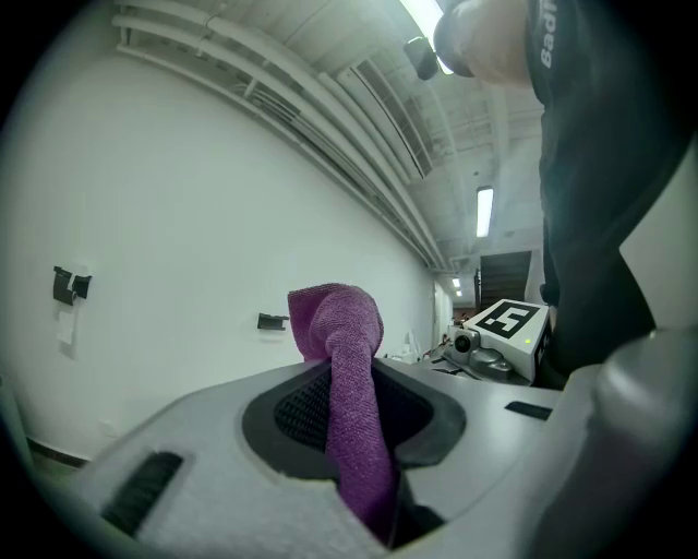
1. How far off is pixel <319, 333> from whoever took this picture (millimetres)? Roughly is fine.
About 110 millimetres.
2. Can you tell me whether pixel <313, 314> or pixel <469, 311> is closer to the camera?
Pixel <313, 314>.
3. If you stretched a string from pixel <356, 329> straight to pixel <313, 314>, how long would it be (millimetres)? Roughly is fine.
About 36 millimetres.
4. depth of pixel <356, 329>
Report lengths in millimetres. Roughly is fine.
About 101 millimetres.
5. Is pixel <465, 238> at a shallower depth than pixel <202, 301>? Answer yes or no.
No.
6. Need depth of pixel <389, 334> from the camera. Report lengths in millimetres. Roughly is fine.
About 2104 millimetres.
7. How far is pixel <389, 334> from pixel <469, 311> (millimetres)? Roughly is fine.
About 3858 millimetres.
